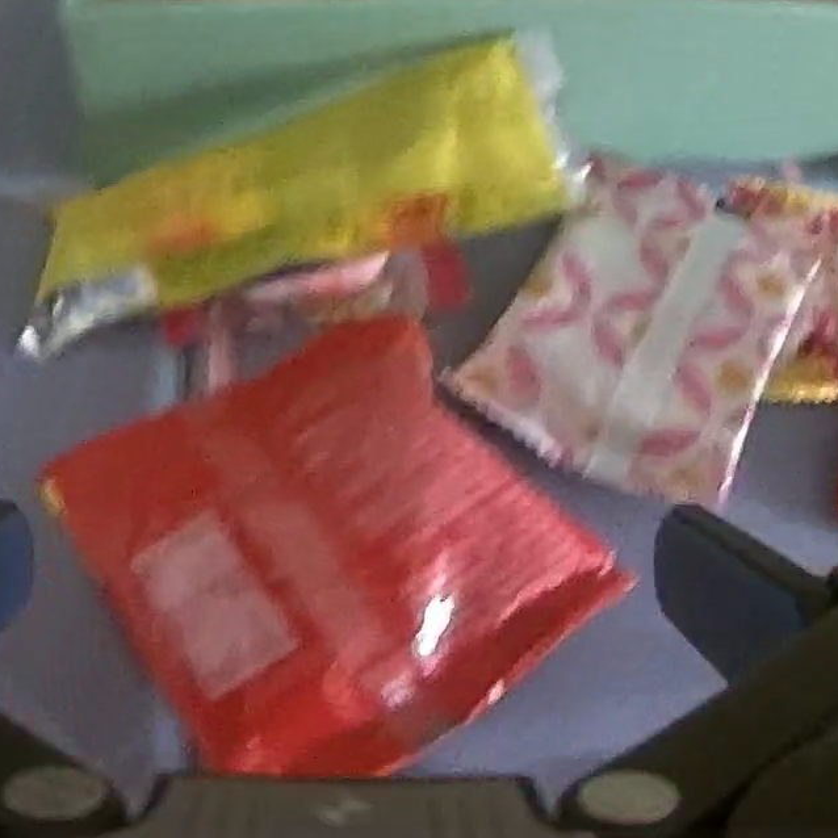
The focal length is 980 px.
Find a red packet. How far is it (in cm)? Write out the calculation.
Pixel: (317, 560)
Endpoints: (145, 662), (499, 453)
Size in the image = √((499 - 145)² + (662 - 453)²) = 411 px
True size ≈ 7.5 cm
Distance = focal length × true size / size in the image = 980 × 7.5 / 411 = 17.9 cm
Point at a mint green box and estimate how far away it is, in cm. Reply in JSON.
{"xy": [674, 74], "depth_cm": 21.3}
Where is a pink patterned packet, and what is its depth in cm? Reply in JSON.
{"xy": [639, 347], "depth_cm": 19.6}
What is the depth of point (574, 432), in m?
0.187
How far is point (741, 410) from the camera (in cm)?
18.5
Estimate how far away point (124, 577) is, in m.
0.171
